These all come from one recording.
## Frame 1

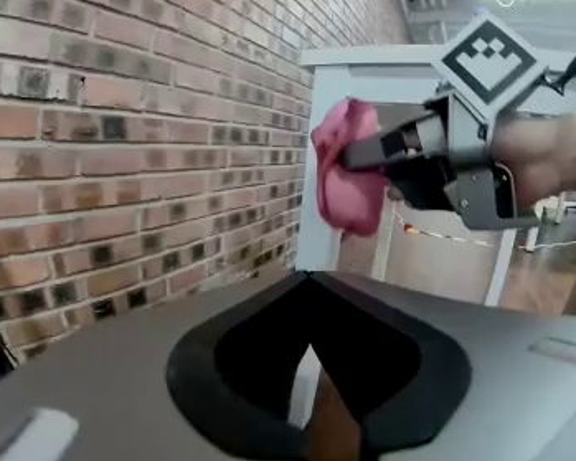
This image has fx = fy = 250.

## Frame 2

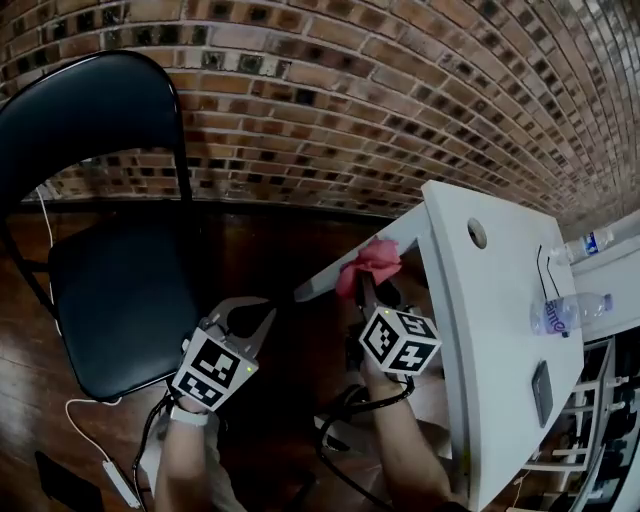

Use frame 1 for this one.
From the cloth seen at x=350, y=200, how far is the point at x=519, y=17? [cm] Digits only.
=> 413.8
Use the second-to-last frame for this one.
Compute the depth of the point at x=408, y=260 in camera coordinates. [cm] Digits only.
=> 138.9
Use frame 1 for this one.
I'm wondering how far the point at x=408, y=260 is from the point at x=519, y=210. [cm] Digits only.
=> 134.8
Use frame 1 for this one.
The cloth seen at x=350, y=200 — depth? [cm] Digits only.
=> 23.6
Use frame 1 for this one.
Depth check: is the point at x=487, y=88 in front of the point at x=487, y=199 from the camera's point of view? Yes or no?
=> Yes
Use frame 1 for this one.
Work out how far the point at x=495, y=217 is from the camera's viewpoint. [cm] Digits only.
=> 15.4
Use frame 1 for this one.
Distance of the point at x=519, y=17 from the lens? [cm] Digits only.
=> 164.8
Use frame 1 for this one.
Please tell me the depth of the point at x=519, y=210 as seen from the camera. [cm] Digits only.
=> 15.4
